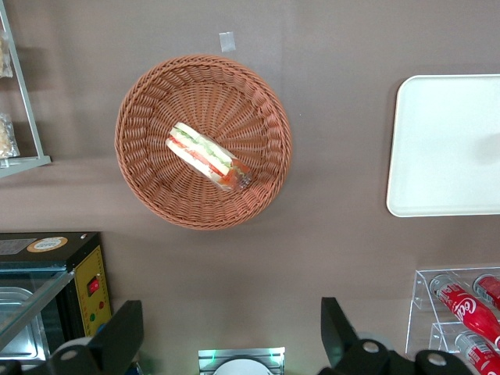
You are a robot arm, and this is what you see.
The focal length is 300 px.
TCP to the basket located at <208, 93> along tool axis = 39.1 centimeters
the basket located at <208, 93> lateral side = left
